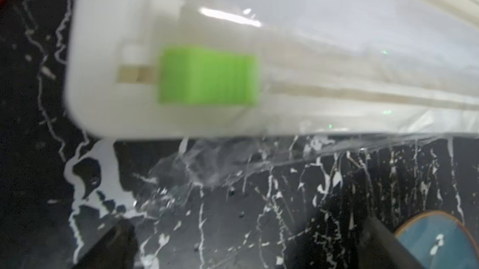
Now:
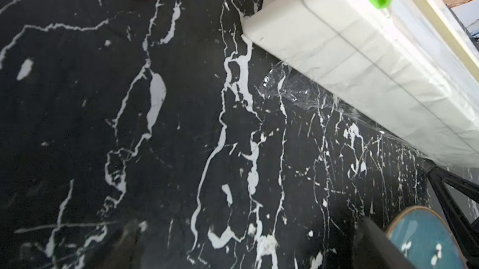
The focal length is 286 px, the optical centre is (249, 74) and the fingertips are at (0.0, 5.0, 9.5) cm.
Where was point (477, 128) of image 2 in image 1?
out of view
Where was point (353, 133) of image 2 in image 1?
[319, 143]
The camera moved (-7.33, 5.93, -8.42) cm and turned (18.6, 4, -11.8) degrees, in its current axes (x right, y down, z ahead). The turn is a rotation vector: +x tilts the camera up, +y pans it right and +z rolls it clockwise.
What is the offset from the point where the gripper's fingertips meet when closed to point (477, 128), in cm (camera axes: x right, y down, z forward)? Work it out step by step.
In image 1: out of view, so can't triangulate
Depth ≈ 23.3 cm
Right of the camera ≈ 18.6 cm
Down from the camera ≈ 4.1 cm
Offset = (right, down, depth) - fingertips = (18.6, 4.1, 23.3) - (0.0, 5.0, 9.5) = (18.6, -0.9, 13.8) cm
Between the fingers? no
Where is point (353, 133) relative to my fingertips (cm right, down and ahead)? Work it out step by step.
In image 1: (319, 143)
Lens distortion: small
Corrected for the turn = (319, 143) rotated by (-18.6, -4, 11.8) degrees = (279, 265)
Disparity in y = 265 - 133 = 132 px
Pixels from centre = 265 - 74 = 191 px
Depth = (focal length * move down - pixels from centre * move ahead) / disparity = (286 * 5.93 - 191 * (-8.42)) / 132 = (1695.98 - (-1608.22)) / 132 = 3304.2 / 132 = 25.0 cm
Right of the camera ≈ 9.2 cm
Down from the camera ≈ 4.8 cm
Offset = (right, down, depth) - fingertips = (9.2, 4.8, 25.0) - (0.0, 5.0, 9.5) = (9.2, -0.2, 15.5) cm
Between the fingers? no
